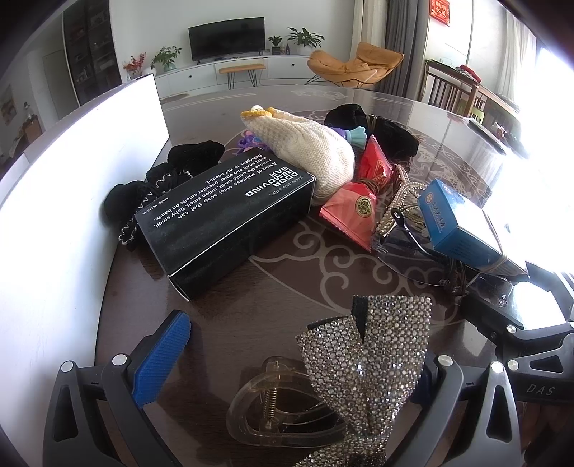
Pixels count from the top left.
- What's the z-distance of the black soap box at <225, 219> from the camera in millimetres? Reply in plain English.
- 113 mm.
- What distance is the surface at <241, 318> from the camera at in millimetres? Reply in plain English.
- About 117 mm from the camera.
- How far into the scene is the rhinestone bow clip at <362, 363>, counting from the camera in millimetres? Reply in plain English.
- Approximately 63 mm.
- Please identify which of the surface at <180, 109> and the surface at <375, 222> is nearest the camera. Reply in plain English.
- The surface at <375, 222> is closest.
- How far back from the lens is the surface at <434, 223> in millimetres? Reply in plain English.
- It's 104 mm away.
